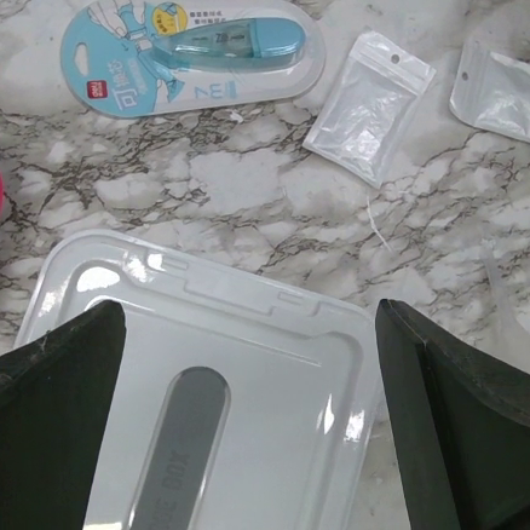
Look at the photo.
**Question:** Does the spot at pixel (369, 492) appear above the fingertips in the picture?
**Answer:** no

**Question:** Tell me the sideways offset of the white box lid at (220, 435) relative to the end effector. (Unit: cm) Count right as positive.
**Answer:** -2.6

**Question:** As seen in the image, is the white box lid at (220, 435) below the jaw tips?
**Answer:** yes

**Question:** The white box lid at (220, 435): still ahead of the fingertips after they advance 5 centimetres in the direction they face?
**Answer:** no

